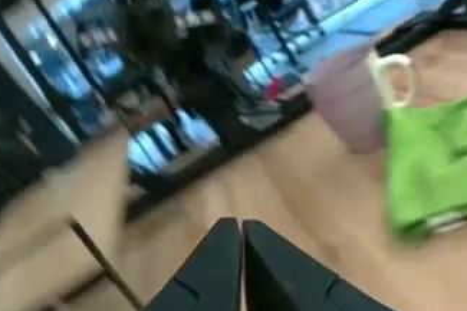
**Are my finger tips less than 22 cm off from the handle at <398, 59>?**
Nope.

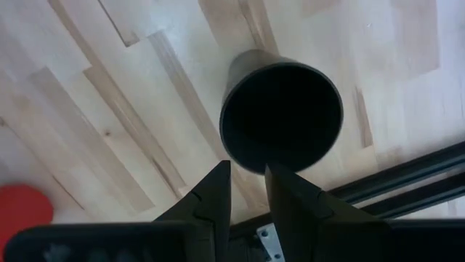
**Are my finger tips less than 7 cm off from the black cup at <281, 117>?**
Nope.

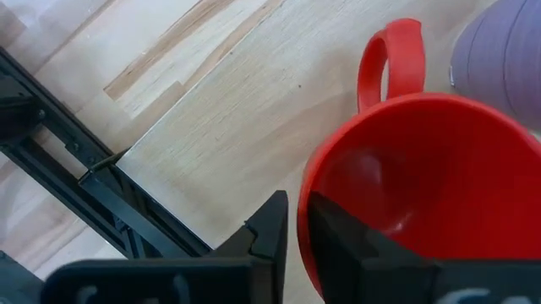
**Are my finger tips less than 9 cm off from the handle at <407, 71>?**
Yep.

